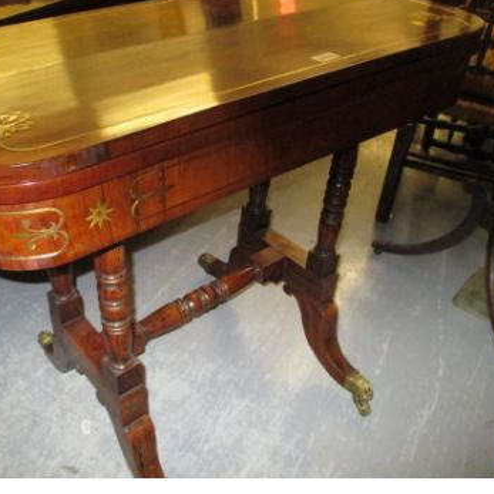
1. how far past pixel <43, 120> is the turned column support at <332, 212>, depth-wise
0.50 m
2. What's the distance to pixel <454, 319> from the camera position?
1.90 m
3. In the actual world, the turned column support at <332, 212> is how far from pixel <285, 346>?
0.42 m
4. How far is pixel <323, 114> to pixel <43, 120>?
0.45 m
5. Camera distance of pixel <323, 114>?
1.21 m
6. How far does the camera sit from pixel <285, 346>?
1.82 m
